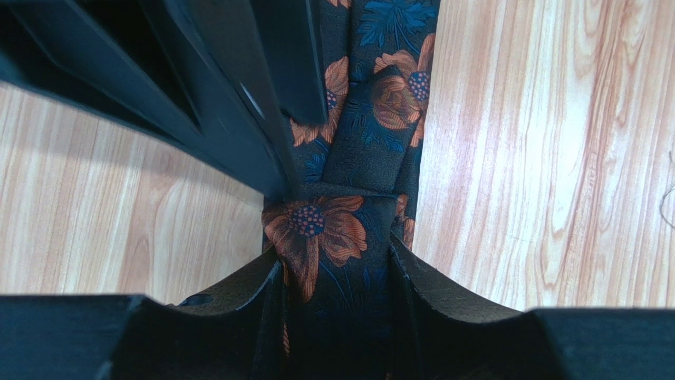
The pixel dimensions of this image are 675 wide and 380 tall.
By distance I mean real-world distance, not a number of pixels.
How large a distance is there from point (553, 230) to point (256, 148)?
142 mm

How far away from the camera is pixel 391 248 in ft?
0.398

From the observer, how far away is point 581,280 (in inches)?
6.26

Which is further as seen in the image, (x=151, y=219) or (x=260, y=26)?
(x=151, y=219)

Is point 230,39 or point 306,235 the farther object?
point 306,235

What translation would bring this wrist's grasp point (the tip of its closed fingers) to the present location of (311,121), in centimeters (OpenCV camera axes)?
(-1.3, -5.1, 0.3)

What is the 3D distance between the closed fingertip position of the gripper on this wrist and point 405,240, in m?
0.030

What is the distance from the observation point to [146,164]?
0.529 feet

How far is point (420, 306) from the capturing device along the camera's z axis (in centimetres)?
7.2

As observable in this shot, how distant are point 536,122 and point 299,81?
11.2cm

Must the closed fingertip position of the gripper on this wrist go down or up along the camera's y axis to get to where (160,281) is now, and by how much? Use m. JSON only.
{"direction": "down", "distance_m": 0.022}

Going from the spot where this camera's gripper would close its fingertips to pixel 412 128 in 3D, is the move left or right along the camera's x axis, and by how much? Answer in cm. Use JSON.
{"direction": "right", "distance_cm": 3.2}

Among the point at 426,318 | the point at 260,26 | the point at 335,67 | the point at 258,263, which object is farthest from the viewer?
the point at 335,67

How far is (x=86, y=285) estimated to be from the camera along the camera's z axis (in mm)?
160

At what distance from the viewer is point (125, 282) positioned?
16.0 cm

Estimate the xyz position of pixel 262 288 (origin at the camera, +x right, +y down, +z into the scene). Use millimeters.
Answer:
(-19, 23, 82)

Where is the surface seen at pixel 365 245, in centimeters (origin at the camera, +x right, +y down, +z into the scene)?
(0.9, 2.1, 13.6)

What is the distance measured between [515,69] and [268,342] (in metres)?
0.160

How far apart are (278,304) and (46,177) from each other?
0.484 ft

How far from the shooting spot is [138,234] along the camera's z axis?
0.160 metres

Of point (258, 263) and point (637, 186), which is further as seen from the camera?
point (637, 186)

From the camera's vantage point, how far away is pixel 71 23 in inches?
2.71

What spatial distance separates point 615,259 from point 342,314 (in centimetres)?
13.3

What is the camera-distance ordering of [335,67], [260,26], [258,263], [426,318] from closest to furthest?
[426,318] → [258,263] → [260,26] → [335,67]

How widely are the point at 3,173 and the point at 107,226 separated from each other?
2.21 inches

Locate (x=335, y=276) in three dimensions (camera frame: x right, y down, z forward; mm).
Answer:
(-3, 32, 131)

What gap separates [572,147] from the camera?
161 millimetres
